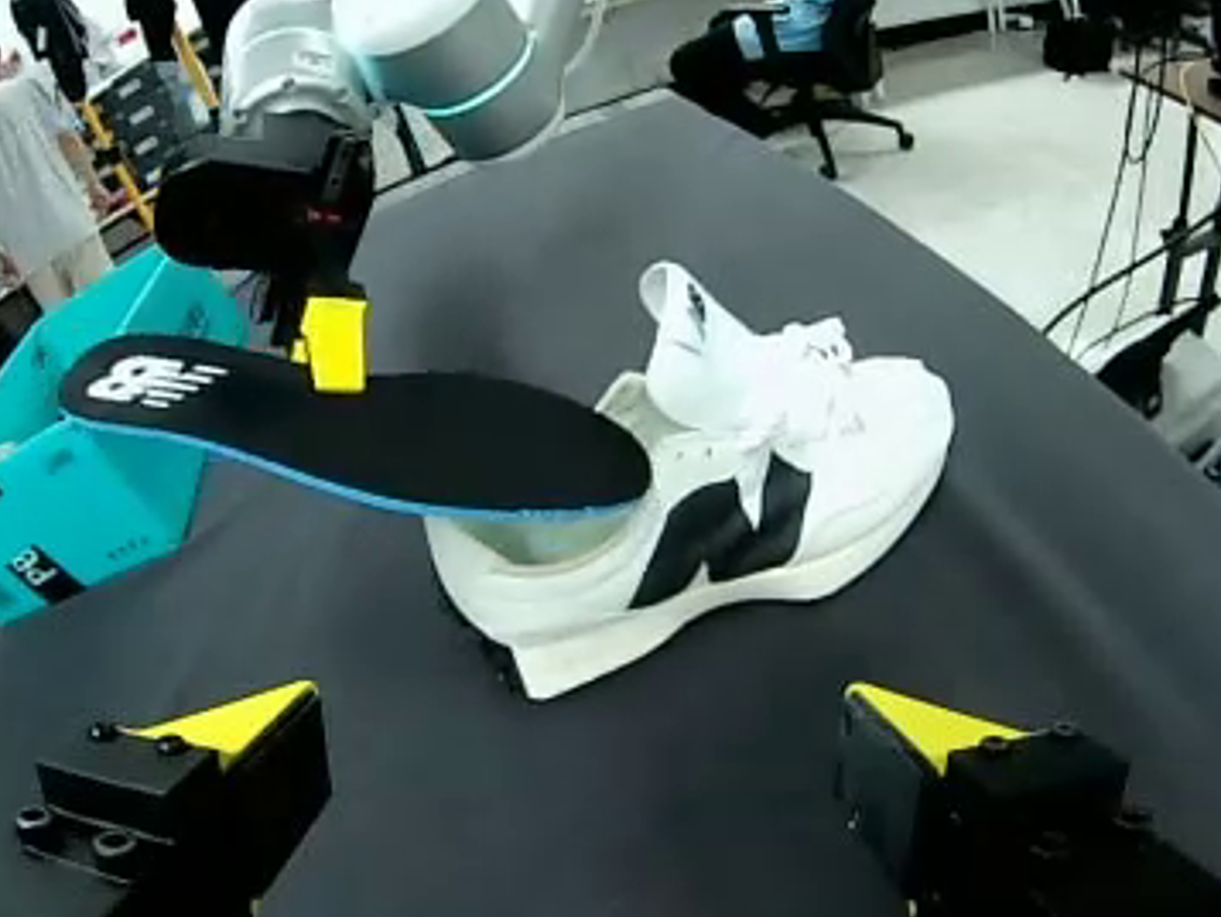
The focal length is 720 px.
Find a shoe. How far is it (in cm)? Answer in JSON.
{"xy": [802, 456], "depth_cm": 34.4}
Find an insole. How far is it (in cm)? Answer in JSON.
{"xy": [429, 443], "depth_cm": 27.6}
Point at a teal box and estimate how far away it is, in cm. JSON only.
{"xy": [80, 508], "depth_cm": 49.7}
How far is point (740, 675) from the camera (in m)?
0.335
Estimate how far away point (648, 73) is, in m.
3.110
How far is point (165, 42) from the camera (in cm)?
166.6
